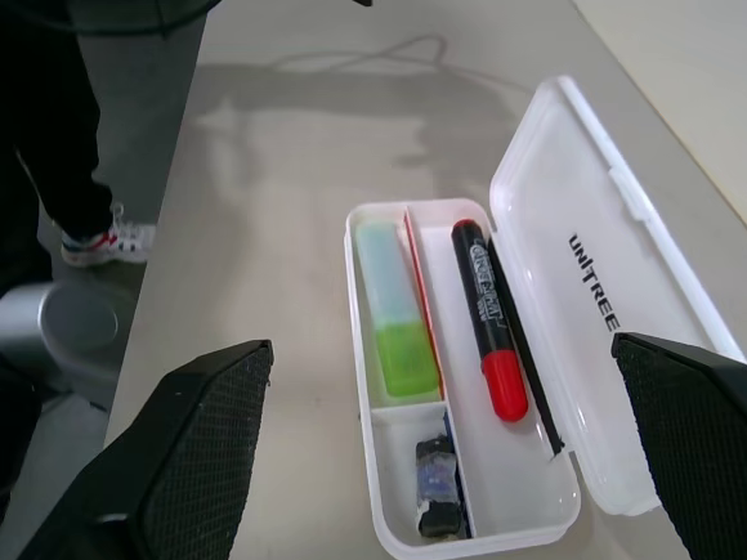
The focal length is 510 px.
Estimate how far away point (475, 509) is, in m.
0.217
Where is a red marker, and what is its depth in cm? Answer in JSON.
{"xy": [499, 357], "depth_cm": 25.3}
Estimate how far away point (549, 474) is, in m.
0.225
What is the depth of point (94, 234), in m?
1.059
